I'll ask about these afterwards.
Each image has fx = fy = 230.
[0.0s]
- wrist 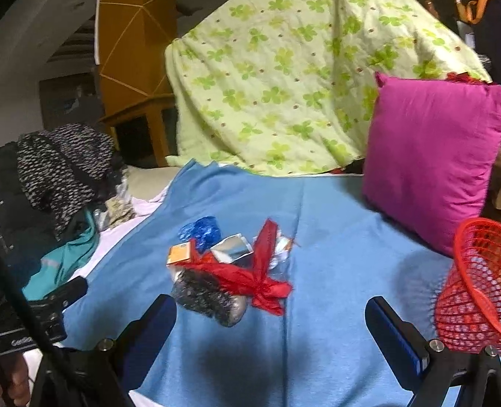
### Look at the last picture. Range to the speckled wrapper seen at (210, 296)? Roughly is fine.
roughly 32 centimetres

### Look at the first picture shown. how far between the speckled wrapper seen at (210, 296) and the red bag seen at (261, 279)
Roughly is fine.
roughly 9 centimetres

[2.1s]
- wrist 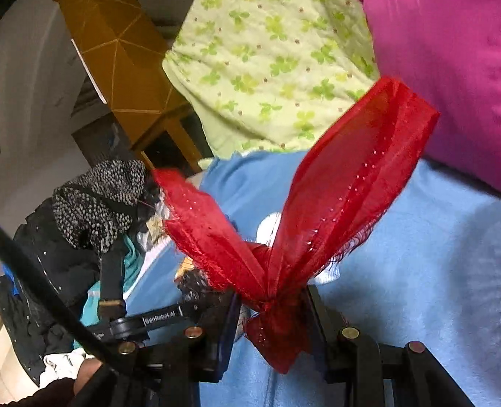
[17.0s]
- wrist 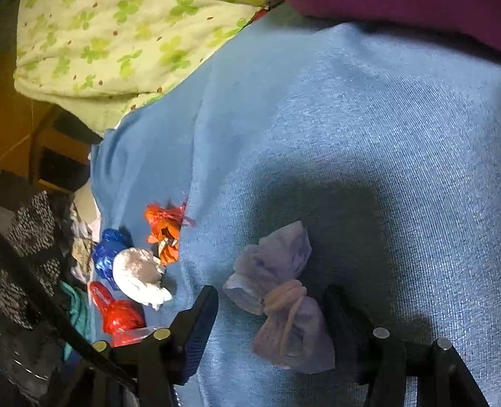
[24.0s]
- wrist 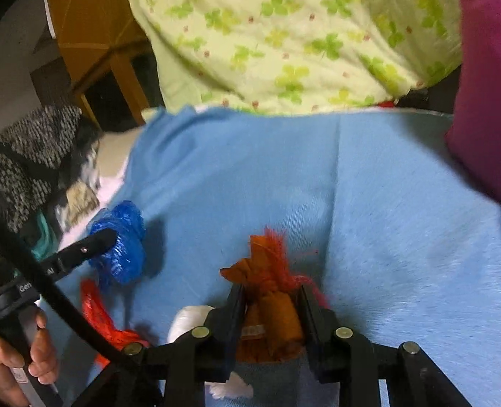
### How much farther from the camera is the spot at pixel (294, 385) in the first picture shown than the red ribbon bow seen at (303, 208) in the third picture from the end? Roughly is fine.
10 centimetres

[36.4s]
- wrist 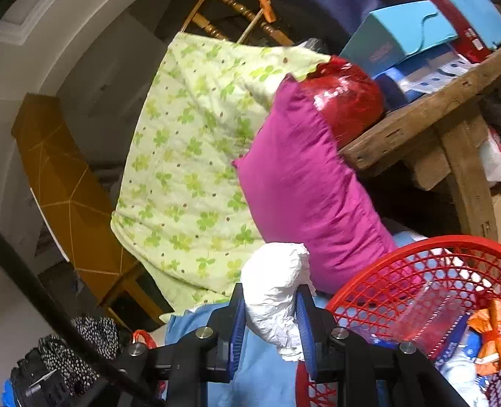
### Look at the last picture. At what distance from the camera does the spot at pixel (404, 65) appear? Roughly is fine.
roughly 30 centimetres

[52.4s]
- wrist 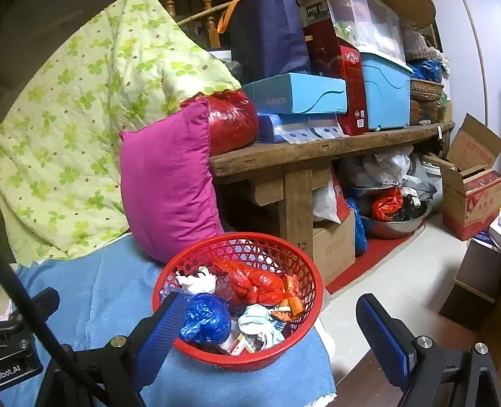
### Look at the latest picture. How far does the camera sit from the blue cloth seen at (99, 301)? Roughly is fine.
roughly 45 centimetres

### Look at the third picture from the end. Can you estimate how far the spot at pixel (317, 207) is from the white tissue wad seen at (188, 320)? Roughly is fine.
roughly 16 centimetres

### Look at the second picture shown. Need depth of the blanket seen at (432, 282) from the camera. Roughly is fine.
roughly 16 centimetres

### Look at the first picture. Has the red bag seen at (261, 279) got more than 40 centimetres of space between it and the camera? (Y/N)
N

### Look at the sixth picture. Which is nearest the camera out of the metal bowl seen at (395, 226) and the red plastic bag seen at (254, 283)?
the red plastic bag

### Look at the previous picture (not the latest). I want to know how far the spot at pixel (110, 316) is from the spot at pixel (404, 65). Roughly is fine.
roughly 175 centimetres

